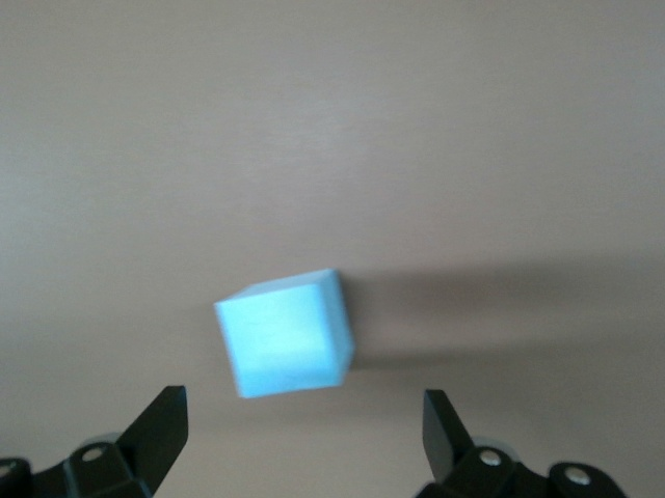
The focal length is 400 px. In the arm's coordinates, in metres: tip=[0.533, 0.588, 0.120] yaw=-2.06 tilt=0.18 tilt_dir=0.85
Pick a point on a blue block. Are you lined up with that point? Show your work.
Blue block: pixel (285, 326)
Going straight down, the gripper lands at: (332, 350)
Error right in the image ≈ -0.025 m
Error up in the image ≈ 0.014 m
Image right, in the arm's axes = (cos(yaw), sin(yaw)) = (cos(-2.06), sin(-2.06)) = (-0.470, -0.883)
Image up, in the arm's axes = (-sin(yaw), cos(yaw)) = (0.883, -0.470)
Move = error right × image right + error up × image up = -0.025 × (-0.470, -0.883) + 0.014 × (0.883, -0.470) = (0.024, 0.015) m
New position = tip + move = (0.533, 0.588) + (0.024, 0.015) = (0.557, 0.603) m
Distance to move = √(0.024² + 0.015²) = 0.028 m
Lined up (within 0.02 m)? 0.028 ≥ 0.02, so no
